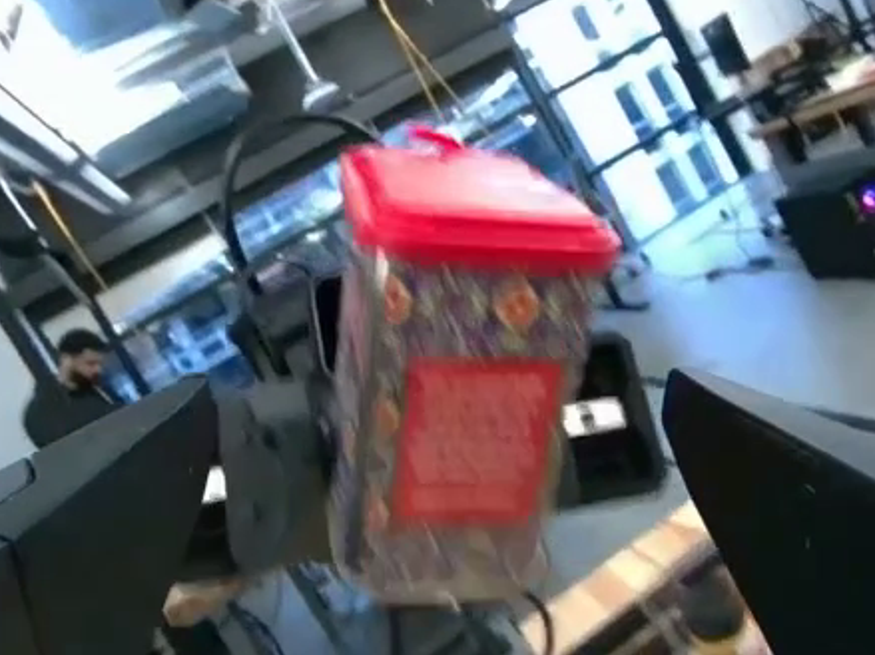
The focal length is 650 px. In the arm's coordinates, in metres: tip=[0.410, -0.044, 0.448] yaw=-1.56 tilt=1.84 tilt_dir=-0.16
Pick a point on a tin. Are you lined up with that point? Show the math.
Tin: at (459, 401)
Spot straight below the gripper: (459, 407)
Gap right in the image ≈ 0.000 m
Gap up in the image ≈ 0.011 m
Image right, in the arm's axes = (cos(yaw), sin(yaw)) = (cos(-1.56), sin(-1.56)) = (0.011, -1.000)
Image up, in the arm's axes = (-sin(yaw), cos(yaw)) = (1.000, 0.011)
Move = gap right × image right + gap up × image up = 0.000 × (0.011, -1.000) + 0.011 × (1.000, 0.011) = (0.011, 0.000) m
Goal = tip + move = (0.410, -0.044) + (0.011, 0.000) = (0.421, -0.044) m
Distance to move = √(0.011² + 0.000²) = 0.011 m
Lined up (within 0.02 m)? 0.011 < 0.02, so yes
